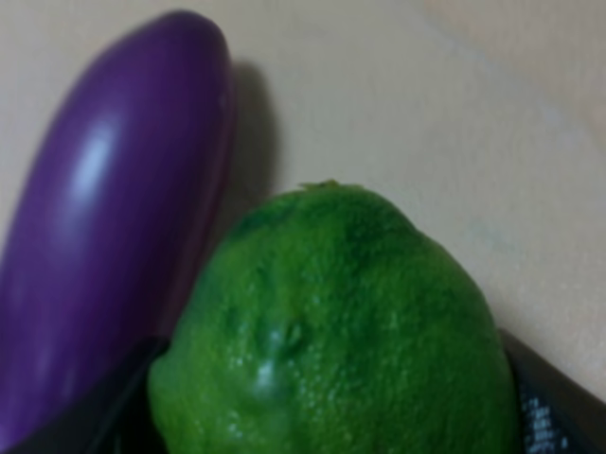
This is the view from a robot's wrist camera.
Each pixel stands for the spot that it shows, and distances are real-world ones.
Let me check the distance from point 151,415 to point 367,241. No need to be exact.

4 cm

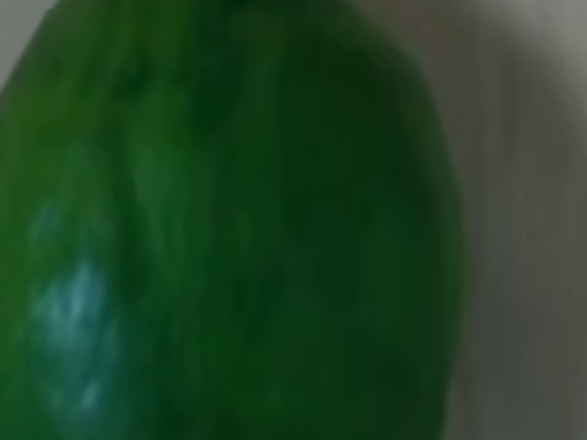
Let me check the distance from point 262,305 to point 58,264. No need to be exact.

2 cm

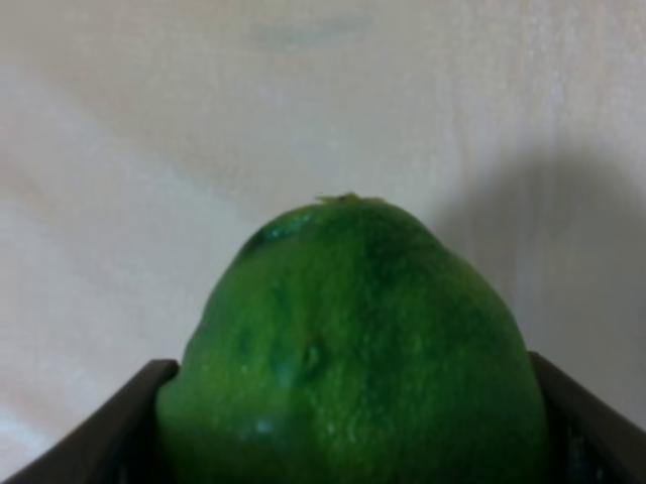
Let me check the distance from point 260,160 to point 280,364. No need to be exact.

9 cm

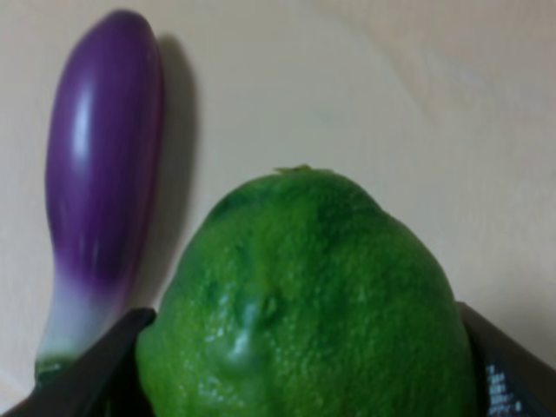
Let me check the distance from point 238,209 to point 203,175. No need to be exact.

18 cm

